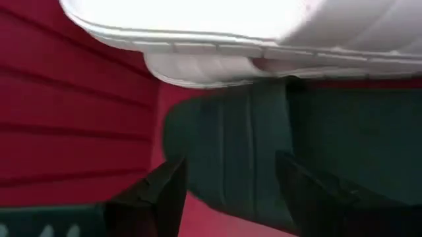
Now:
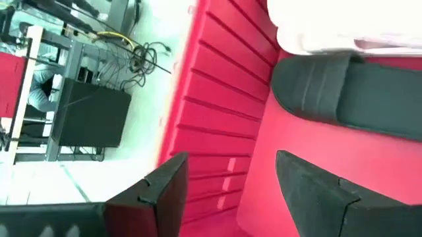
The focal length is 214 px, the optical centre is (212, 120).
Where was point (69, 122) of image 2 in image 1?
out of view
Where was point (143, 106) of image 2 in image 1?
hidden
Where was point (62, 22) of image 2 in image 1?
out of view
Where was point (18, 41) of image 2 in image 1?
out of view
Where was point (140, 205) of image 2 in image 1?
on the gripper
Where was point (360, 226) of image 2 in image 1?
on the gripper
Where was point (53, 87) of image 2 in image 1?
out of view
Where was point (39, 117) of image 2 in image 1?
out of view
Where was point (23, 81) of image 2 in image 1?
out of view
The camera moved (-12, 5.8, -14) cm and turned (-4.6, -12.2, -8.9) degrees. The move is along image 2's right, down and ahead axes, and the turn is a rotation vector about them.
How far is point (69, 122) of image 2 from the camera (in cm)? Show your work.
Match in image 1: out of view, so can't triangulate
Estimated depth ≈ 182.2 cm
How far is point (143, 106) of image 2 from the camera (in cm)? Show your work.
Match in image 1: hidden, so can't triangulate
Estimated depth ≈ 210.1 cm
